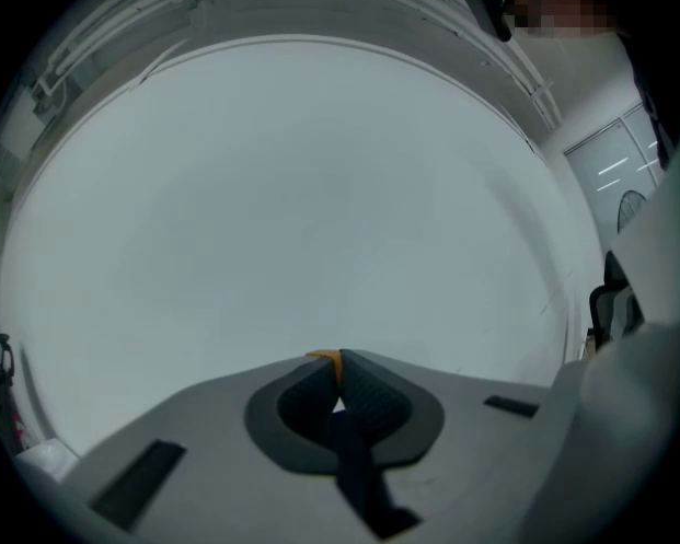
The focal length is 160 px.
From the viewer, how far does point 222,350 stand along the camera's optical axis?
12.5 centimetres

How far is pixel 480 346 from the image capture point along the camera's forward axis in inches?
7.48

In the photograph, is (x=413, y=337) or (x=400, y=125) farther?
(x=400, y=125)

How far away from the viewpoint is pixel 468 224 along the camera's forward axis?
0.22 metres

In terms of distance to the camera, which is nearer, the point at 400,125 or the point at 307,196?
the point at 307,196

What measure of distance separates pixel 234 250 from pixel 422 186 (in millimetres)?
258

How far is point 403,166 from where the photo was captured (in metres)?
0.21

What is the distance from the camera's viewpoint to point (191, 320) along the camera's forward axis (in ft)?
0.40

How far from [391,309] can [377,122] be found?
0.31 m

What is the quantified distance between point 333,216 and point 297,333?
0.413ft

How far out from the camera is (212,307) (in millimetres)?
130

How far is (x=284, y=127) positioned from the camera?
184mm

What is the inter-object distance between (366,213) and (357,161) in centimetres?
8.3

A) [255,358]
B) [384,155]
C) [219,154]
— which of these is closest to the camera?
[255,358]

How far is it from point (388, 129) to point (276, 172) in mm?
211

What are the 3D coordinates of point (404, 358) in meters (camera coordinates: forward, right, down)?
(0.164, 0.072, 0.096)

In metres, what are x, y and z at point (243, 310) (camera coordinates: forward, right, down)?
(0.137, -0.089, 0.035)

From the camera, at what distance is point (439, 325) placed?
0.592 feet

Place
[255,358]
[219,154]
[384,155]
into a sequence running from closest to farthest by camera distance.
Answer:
[255,358] → [219,154] → [384,155]

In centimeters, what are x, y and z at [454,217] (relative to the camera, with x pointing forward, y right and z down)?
(22.0, 17.8, -8.5)

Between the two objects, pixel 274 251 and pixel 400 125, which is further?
pixel 400 125

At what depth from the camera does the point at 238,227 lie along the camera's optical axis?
14.9cm
